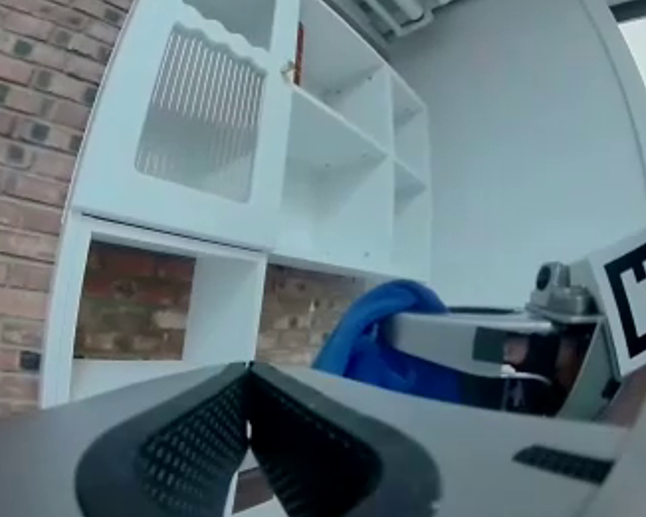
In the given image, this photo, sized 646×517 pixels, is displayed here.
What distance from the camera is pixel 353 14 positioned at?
4.298 feet

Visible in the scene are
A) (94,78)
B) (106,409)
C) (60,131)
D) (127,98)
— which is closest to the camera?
(106,409)

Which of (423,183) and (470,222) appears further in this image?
(470,222)

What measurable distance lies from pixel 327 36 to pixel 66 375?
37.22 inches

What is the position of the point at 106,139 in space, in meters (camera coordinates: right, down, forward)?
(-0.245, -0.135, 0.266)

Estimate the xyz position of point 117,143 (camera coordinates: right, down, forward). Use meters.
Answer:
(-0.236, -0.133, 0.278)

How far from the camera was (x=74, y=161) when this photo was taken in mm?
457

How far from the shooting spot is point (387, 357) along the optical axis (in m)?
0.20

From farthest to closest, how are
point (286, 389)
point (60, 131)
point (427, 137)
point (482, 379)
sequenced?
point (427, 137) → point (60, 131) → point (482, 379) → point (286, 389)

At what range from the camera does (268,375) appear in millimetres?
103

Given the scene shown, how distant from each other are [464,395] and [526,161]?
1318mm

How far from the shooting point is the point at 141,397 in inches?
2.99

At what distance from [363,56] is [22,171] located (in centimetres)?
94.9

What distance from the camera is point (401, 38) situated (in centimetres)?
150.4

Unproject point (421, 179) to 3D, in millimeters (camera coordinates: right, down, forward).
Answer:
(332, -255, 985)

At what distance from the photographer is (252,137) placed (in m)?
0.44

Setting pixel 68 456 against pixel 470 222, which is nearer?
pixel 68 456

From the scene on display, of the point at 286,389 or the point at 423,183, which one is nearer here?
the point at 286,389

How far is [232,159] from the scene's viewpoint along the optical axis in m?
0.41

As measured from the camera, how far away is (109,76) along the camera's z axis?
26.0cm

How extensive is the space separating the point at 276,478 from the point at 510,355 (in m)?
0.14

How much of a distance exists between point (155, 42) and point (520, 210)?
1.34 metres

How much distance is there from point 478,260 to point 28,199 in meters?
1.49
